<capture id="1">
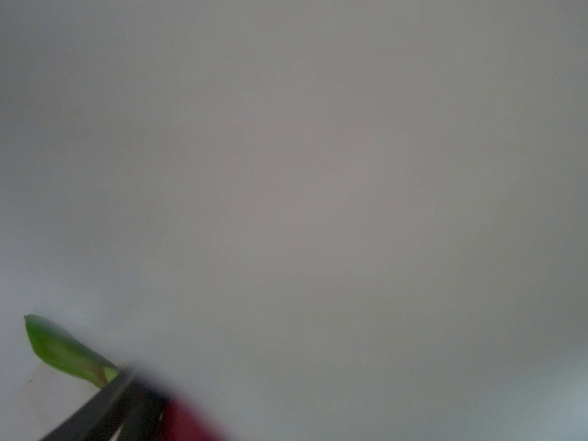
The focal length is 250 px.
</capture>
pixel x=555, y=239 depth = 17.6 centimetres
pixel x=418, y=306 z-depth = 16.0 centimetres
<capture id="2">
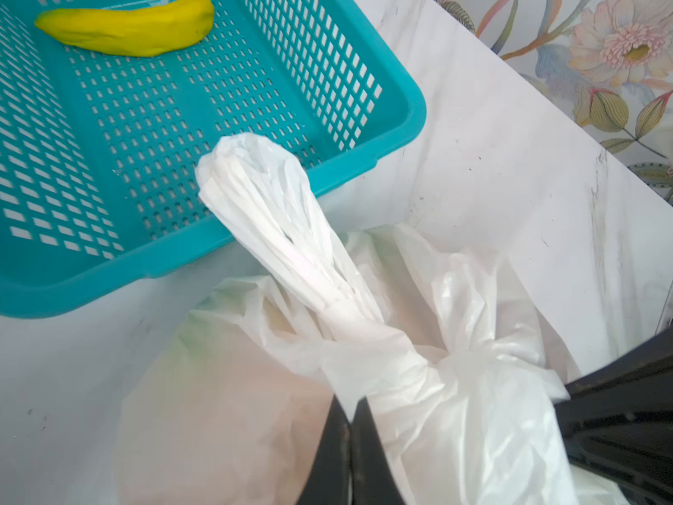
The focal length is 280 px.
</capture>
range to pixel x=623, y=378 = 10.0 centimetres
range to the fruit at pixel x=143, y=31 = 27.3 centimetres
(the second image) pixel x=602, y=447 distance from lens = 10.3 centimetres
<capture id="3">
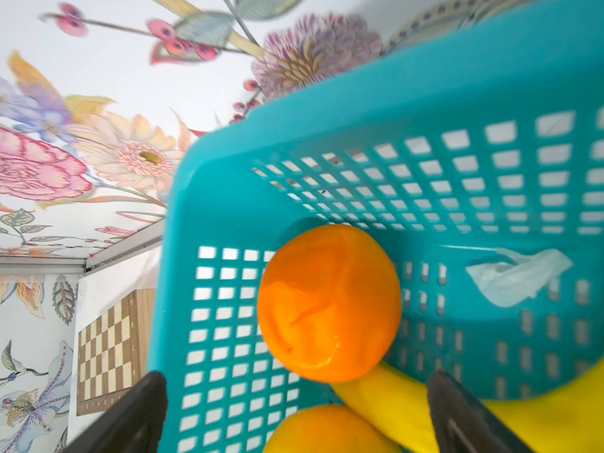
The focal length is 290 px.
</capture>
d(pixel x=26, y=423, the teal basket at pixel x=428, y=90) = 86.7 centimetres
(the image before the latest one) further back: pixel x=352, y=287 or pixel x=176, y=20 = pixel x=176, y=20
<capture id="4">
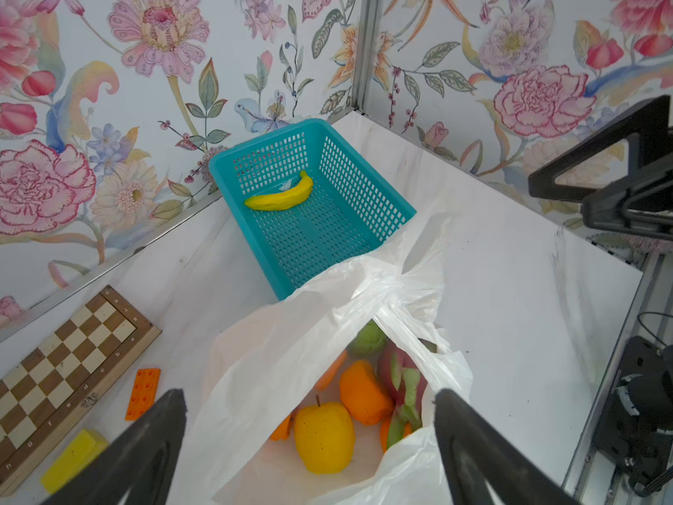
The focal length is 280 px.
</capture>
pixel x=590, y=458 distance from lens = 41.7 centimetres
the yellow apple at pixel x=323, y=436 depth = 33.5 centimetres
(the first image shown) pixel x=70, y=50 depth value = 12.2 centimetres
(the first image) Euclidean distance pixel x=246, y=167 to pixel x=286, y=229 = 4.0 centimetres
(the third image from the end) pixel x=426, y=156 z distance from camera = 31.7 centimetres
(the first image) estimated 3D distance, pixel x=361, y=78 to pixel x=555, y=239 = 17.0 centimetres
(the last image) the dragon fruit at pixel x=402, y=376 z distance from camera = 36.0 centimetres
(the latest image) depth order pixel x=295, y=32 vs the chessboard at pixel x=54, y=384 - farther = pixel x=295, y=32
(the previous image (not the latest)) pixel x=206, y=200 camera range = 15.2 centimetres
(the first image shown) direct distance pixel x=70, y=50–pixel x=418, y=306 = 23.7 centimetres
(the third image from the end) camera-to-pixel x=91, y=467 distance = 19.8 centimetres
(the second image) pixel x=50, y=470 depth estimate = 19.5 centimetres
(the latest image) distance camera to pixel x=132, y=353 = 40.7 centimetres
